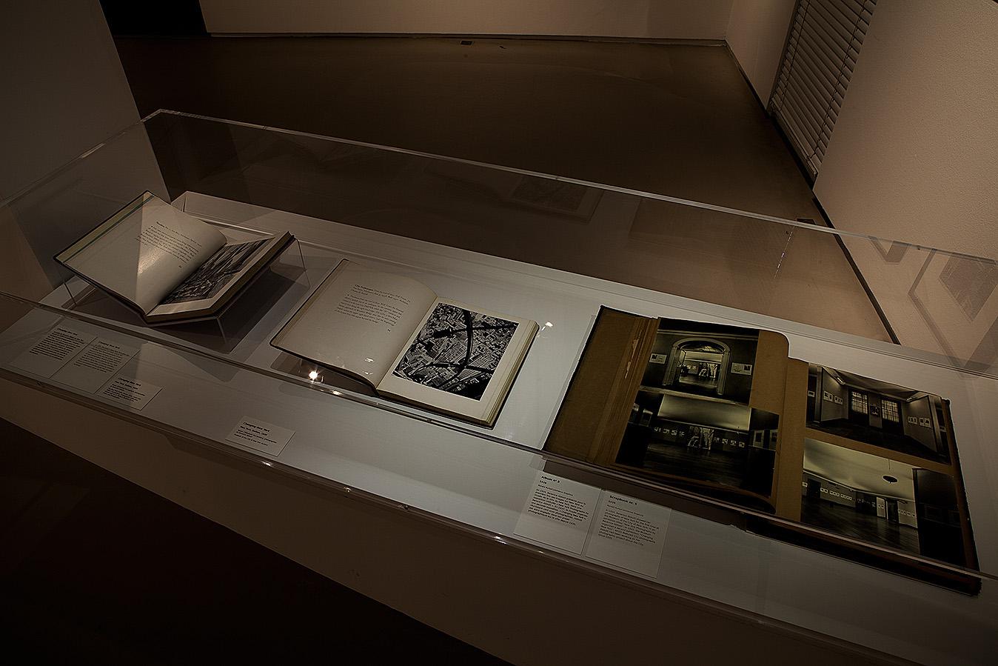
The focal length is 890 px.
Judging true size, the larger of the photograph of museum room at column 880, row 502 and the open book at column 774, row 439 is the open book.
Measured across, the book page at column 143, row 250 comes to 18 cm.
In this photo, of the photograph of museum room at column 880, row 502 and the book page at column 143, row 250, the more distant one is the book page.
